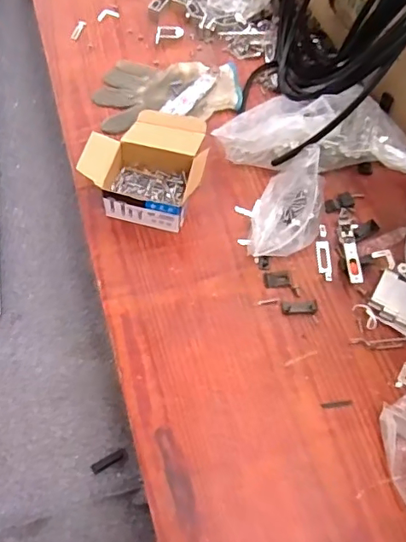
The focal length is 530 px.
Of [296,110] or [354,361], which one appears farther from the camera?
[296,110]

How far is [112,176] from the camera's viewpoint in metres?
0.713

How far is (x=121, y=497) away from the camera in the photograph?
70.9cm

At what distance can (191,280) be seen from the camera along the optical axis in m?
0.698

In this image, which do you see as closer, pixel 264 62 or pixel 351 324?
pixel 351 324

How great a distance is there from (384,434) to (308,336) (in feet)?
0.449

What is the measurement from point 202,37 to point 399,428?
674mm

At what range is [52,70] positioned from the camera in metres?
0.851

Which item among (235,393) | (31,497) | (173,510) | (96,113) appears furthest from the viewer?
(96,113)

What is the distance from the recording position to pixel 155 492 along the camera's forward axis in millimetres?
574

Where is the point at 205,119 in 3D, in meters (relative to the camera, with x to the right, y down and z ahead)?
(0.003, -0.234, 0.819)

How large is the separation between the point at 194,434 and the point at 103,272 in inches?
9.33

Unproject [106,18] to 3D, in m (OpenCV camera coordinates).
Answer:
(-0.173, -0.446, 0.922)

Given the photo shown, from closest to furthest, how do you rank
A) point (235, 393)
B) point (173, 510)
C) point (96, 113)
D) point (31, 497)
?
point (173, 510)
point (235, 393)
point (31, 497)
point (96, 113)

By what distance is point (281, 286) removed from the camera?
0.697 meters

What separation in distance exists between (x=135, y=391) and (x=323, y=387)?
0.736ft

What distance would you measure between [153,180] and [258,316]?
24.0 centimetres

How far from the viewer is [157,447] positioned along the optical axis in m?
0.599

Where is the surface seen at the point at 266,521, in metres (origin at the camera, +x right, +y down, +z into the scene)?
(0.067, 0.269, 0.576)

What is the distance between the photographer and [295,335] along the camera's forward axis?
672mm

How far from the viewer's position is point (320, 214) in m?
0.738

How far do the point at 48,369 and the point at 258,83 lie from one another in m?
0.563

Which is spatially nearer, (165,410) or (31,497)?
(165,410)
